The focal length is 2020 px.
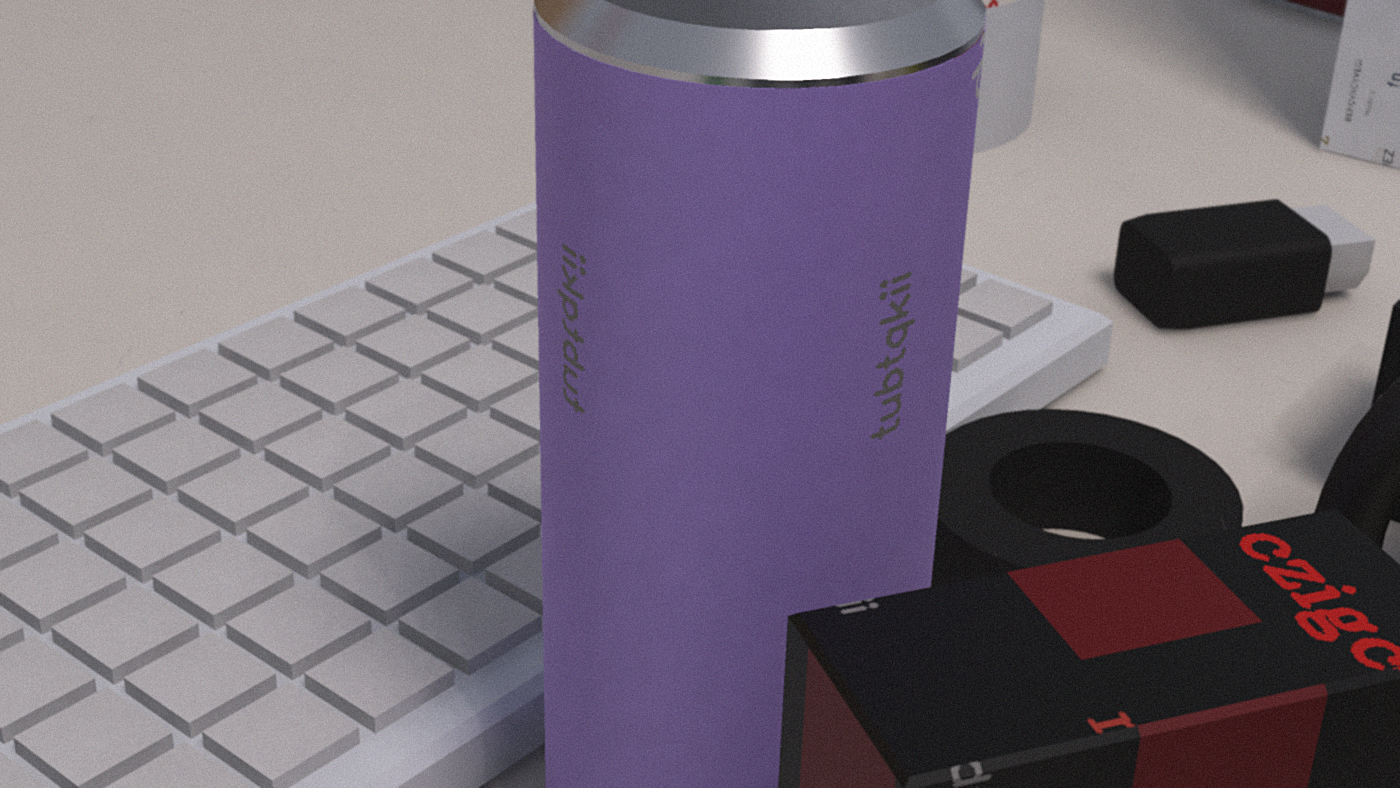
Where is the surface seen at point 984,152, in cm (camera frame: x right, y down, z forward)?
(7.6, -6.4, 53.7)

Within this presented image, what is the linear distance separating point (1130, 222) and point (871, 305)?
0.238 meters

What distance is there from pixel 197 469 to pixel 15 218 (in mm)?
159

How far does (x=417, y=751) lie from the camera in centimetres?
29.7

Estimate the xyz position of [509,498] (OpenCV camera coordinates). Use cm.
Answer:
(-3.3, 1.8, 35.3)

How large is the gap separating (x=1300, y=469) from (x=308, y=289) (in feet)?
0.716

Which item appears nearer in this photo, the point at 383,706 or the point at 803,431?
the point at 803,431

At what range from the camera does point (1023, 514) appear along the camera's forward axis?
14.77 inches

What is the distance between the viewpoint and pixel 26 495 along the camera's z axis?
0.348 m

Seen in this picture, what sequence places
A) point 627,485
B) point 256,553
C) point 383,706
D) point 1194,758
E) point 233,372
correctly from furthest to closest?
point 233,372, point 256,553, point 383,706, point 627,485, point 1194,758

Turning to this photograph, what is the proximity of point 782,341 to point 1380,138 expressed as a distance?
1.155 feet

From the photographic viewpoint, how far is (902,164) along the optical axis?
0.738 ft

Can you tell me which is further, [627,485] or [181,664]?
[181,664]

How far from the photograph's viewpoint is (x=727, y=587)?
247mm

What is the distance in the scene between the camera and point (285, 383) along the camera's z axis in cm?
38.7

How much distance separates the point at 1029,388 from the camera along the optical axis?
40.7 cm

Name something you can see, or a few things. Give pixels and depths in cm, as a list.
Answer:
- plug [1237,262]: 44.3 cm

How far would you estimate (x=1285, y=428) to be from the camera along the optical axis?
413mm
